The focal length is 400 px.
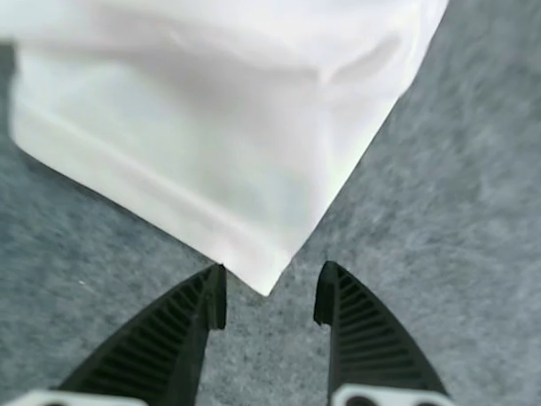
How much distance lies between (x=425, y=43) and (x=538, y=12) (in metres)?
0.04

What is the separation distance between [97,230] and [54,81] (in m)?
0.05

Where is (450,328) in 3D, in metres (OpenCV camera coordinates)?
(0.064, 0.045, 0.146)

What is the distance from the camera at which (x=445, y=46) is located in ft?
0.46

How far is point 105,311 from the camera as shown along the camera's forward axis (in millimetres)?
142

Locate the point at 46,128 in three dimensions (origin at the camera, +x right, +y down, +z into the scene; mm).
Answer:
(-76, -25, 136)

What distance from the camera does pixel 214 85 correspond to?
13.6cm

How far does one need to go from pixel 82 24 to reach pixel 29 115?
0.04 meters

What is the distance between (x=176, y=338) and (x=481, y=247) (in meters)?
0.11

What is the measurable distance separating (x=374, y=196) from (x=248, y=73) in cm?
6.1

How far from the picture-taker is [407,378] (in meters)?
0.08

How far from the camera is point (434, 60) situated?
14.0cm

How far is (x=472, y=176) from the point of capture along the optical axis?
14.2 centimetres

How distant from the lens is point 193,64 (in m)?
0.14

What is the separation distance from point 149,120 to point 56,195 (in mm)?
42

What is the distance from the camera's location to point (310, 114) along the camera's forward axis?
13.8 centimetres

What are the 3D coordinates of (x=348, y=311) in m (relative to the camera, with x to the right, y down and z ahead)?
(0.020, 0.028, 0.104)

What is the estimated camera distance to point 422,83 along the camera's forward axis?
0.14m
